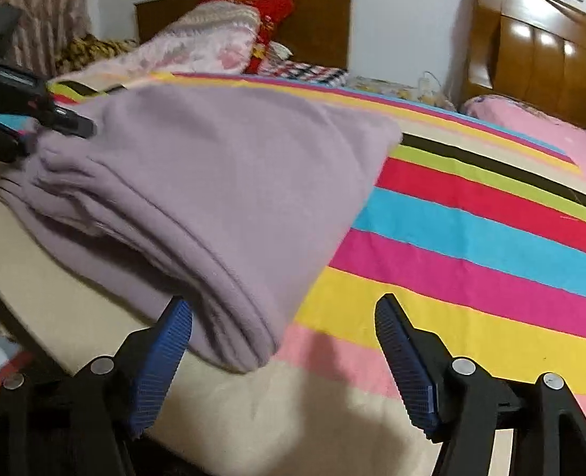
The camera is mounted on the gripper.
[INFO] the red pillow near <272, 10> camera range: 132.7 centimetres
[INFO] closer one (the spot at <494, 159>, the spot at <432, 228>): the spot at <432, 228>
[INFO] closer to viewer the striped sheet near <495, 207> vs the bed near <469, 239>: the bed
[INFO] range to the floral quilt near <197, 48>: 120.7 centimetres
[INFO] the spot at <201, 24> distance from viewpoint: 127.4 centimetres
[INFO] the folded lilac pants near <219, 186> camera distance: 16.7 centimetres
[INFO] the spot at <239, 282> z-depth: 13.0 centimetres
